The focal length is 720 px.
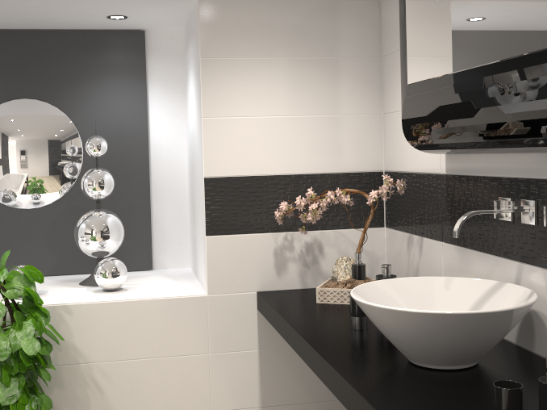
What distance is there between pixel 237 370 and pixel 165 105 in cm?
160

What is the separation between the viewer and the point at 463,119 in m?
2.23

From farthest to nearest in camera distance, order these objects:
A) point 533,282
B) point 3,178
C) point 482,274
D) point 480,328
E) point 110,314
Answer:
point 3,178 → point 110,314 → point 482,274 → point 533,282 → point 480,328

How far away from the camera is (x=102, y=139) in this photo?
3.73 meters

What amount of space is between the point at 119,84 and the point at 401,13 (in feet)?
6.52

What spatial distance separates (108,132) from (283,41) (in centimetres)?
125

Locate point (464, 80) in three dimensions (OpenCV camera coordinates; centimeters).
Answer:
(57, -37, 215)

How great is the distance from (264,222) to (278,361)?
2.24ft

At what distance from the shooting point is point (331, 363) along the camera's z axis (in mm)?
2260

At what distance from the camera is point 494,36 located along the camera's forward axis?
6.42 ft

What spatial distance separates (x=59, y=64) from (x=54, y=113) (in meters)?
0.28

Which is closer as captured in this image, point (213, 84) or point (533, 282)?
point (533, 282)

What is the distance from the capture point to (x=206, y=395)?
3.43 m

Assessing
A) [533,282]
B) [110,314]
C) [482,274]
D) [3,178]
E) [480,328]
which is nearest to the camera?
[480,328]

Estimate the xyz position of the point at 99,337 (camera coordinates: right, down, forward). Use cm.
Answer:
(-80, 61, 331)

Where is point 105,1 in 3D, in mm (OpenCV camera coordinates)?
(-790, -957, 3299)

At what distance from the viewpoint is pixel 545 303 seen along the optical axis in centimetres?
225

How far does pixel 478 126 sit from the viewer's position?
85.3 inches

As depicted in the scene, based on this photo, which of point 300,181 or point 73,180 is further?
point 73,180

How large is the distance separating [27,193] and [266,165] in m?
1.45

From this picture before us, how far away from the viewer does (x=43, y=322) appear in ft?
9.85

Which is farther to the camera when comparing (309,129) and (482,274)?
(309,129)

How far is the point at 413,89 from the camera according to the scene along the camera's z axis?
252cm
